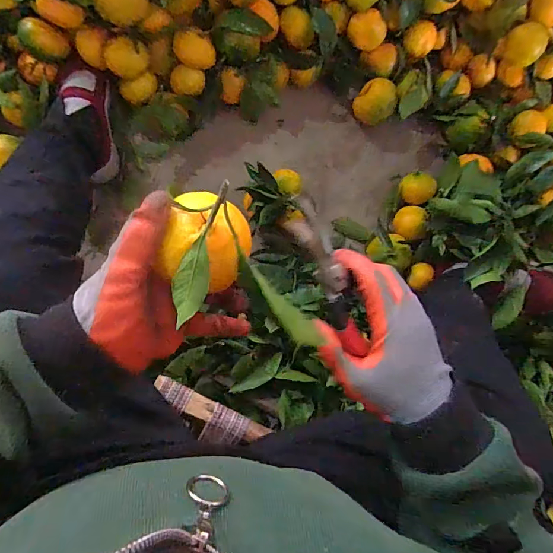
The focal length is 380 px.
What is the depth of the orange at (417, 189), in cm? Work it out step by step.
Edges: (398, 188), (437, 188)
Physical size ≈ 7.2 cm
Size in pixels = 437 − 398 = 39 px
Depth = focal length × physical size ÷ size in pixels = 380 × 7.2 ÷ 39 = 70.2 cm
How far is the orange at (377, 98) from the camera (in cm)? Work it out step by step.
Edges: (374, 77), (374, 125)
Physical size ≈ 8.8 cm
Size in pixels = 125 − 77 = 48 px
Depth = focal length × physical size ÷ size in pixels = 380 × 8.8 ÷ 48 = 69.7 cm
